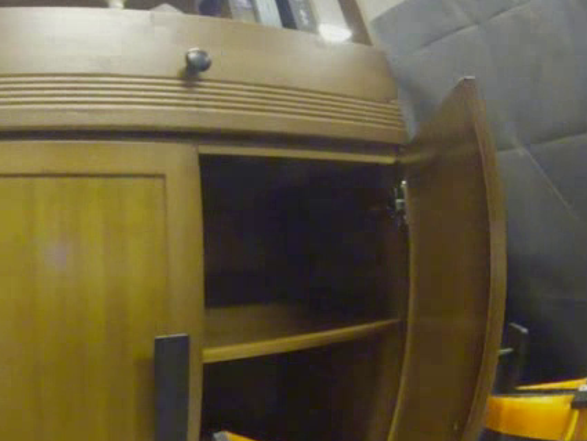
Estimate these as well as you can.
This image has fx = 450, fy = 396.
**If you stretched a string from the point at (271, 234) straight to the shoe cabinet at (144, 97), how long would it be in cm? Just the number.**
49.2

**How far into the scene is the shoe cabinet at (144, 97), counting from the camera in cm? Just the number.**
41.0

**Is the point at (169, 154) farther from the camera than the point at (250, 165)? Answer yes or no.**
No

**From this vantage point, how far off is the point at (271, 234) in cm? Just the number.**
86.0

